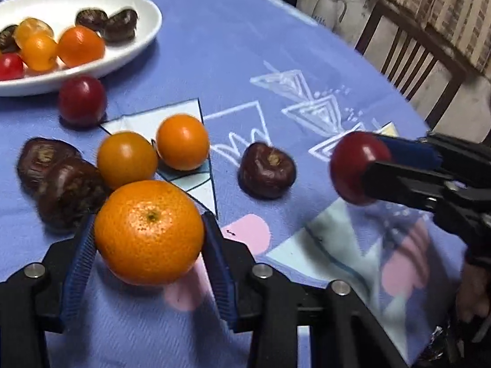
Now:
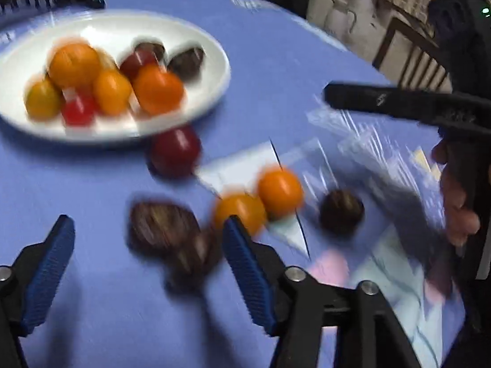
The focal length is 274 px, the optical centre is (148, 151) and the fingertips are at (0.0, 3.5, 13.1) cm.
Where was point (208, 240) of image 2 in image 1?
[76, 174]
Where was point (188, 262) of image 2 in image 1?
[45, 191]
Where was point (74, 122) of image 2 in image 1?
[3, 77]
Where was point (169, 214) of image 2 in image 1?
[52, 151]
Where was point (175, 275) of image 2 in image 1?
[41, 206]
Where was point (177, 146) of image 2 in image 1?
[78, 92]
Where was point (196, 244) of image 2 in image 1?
[59, 176]
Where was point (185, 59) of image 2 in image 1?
[117, 21]
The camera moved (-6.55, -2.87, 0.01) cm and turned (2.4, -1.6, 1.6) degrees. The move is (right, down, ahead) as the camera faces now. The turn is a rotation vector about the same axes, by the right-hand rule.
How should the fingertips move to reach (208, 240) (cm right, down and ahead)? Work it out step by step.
Match in image 1: (76, 174)
Lens distortion: small
Corrected for the turn = (76, 174) rotated by (-2.4, 1.6, -1.6) degrees = (85, 187)
Parallax in x = 85 - 208 = -123 px
Pixels from centre = 85 - 148 = -63 px
Depth = (focal length * move right - pixels from centre * move ahead) / parallax = (274 * (-6.55) - (-63) * 0.01) / (-123) = (-1794.7 - (-0.63)) / (-123) = -1794.07 / (-123) = 14.6 cm
Right of the camera: about 3.4 cm
Down from the camera: about 5.0 cm
From the fingertips = (right, down, depth) - fingertips = (3.4, 5.0, 14.6) - (0.0, 3.5, 13.1) = (3.4, 1.5, 1.5) cm
Would closing now pinch that exact spot? no
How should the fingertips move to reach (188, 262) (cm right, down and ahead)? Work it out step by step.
Match in image 1: (45, 191)
Lens distortion: small
Corrected for the turn = (45, 191) rotated by (-2.4, 1.6, -1.6) degrees = (54, 205)
Parallax in x = 54 - 188 = -134 px
Pixels from centre = 54 - 148 = -94 px
Depth = (focal length * move right - pixels from centre * move ahead) / parallax = (274 * (-6.55) - (-94) * 0.01) / (-134) = (-1794.7 - (-0.94)) / (-134) = -1793.76 / (-134) = 13.4 cm
Right of the camera: about 2.1 cm
Down from the camera: about 5.8 cm
From the fingertips = (right, down, depth) - fingertips = (2.1, 5.8, 13.4) - (0.0, 3.5, 13.1) = (2.1, 2.3, 0.3) cm
Would closing now pinch that exact spot? no
